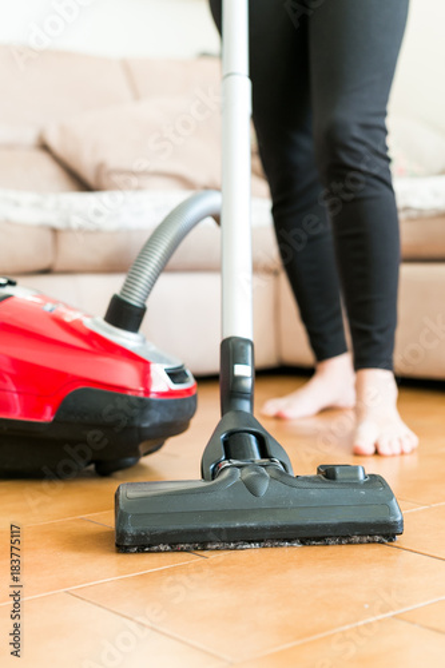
In real life, the vacuum cleaner button @ (342,472) is about 0.05 metres long.
Along its longest axis, the vacuum cleaner nozzle @ (255,511) measures 0.28 metres.
In camera coordinates, the vacuum cleaner button @ (342,472) has a depth of 1.38 metres.
Of the vacuum cleaner nozzle @ (255,511) and the vacuum hose @ (158,258), the more remote from the camera is the vacuum hose.
For the vacuum hose @ (158,258), the width is 0.04 metres.
